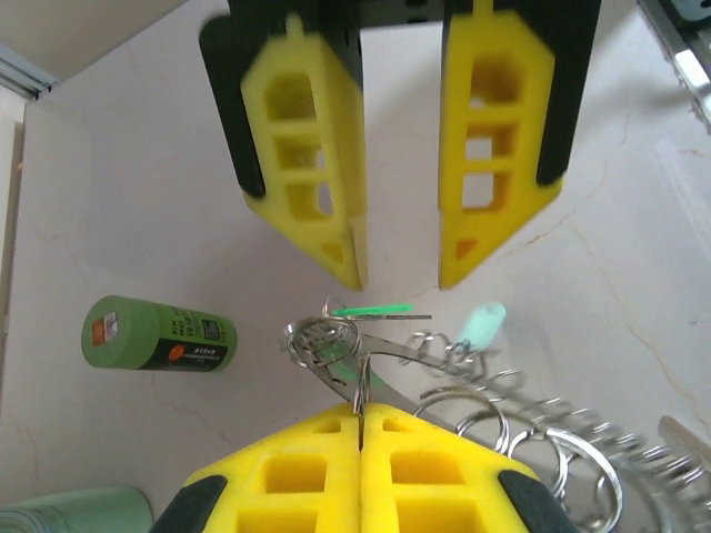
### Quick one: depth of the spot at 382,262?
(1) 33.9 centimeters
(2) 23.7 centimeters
(1) 33.9 centimeters

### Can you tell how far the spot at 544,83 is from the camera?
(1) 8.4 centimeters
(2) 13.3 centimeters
(1) 8.4 centimeters

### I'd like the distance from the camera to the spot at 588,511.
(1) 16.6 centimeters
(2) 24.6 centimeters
(2) 24.6 centimeters

